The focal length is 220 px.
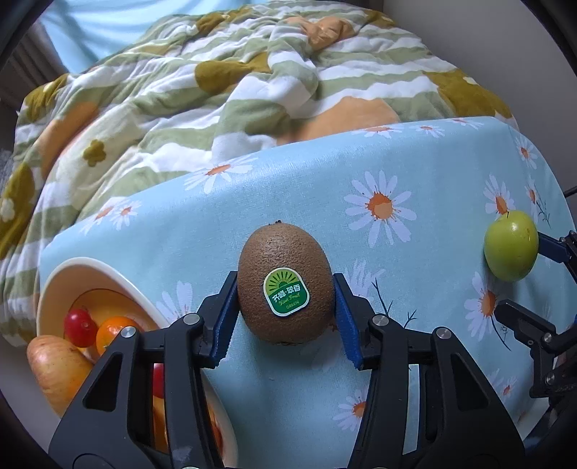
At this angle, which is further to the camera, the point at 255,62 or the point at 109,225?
the point at 255,62

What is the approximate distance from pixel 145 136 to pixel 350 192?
18.16 inches

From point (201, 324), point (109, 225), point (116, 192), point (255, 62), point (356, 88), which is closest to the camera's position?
point (201, 324)

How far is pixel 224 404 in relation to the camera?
0.342 feet

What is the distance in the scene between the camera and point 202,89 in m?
0.40

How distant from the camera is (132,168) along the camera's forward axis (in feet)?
1.17

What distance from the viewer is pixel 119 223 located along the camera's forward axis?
14.4 centimetres

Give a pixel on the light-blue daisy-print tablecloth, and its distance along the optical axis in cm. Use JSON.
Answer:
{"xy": [415, 173], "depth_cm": 15.1}

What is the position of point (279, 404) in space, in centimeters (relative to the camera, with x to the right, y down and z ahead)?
(-0.5, 11.7, 10.5)

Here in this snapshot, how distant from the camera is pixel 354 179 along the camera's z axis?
14.9 cm

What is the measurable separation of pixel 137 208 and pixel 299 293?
146 millimetres

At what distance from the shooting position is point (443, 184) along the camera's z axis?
5.83 inches

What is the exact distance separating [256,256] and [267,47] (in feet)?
1.79

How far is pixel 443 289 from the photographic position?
12.4 centimetres

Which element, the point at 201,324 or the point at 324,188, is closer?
the point at 201,324

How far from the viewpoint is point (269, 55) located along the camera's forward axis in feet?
1.32

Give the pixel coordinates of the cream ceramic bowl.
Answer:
(90, 265)

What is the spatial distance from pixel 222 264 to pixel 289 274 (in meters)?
0.06

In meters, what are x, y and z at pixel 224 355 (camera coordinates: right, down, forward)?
(-0.025, 0.054, 0.075)
